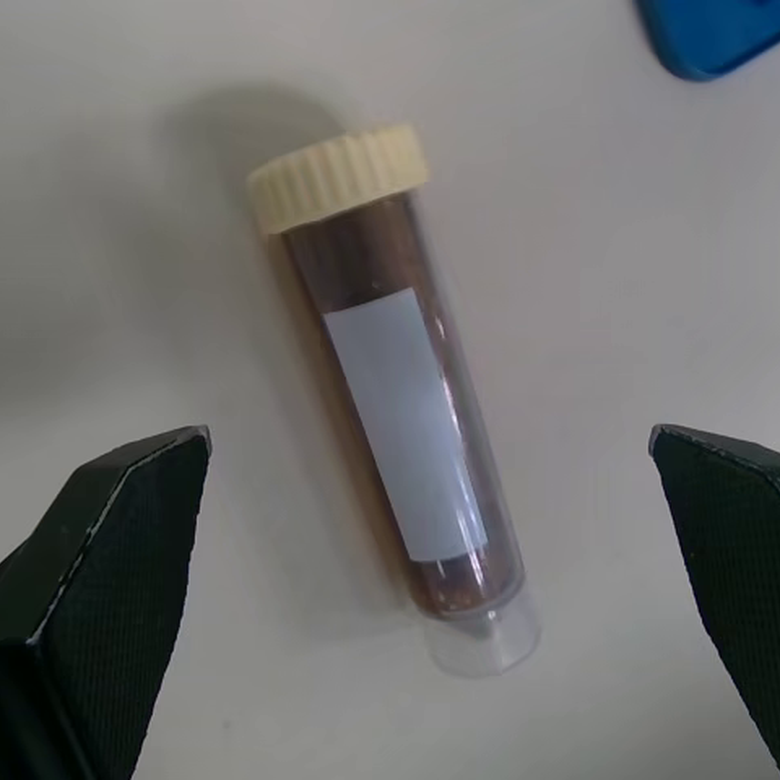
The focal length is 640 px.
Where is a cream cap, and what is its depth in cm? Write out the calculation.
Position in the image: (348, 171)
Edges: (254, 203), (419, 148)
Apparent size = √((419 - 254)² + (203 - 148)²) = 174 px
Actual size ≈ 3.6 cm
Distance from the camera = focal length × actual size / apparent size = 640 × 3.6 / 174 = 13.2 cm
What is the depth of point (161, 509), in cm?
8.2
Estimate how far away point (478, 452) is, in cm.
15.2
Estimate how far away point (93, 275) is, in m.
0.13
